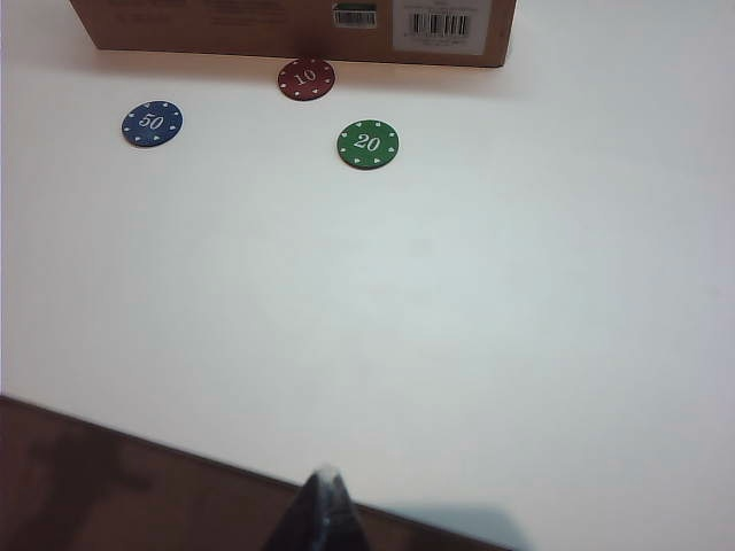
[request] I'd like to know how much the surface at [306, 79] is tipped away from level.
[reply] 1 deg
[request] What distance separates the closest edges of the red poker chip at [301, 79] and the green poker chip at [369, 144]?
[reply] 3.5 cm
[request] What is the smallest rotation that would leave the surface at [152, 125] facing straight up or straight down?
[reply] 1 deg
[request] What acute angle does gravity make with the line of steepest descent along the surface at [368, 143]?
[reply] 89 deg
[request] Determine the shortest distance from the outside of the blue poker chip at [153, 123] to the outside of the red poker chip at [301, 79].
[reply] 6.7 cm
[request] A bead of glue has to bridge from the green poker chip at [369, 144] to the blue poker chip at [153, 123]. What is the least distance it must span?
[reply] 10.4 cm
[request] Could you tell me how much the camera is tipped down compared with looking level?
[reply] 61 deg
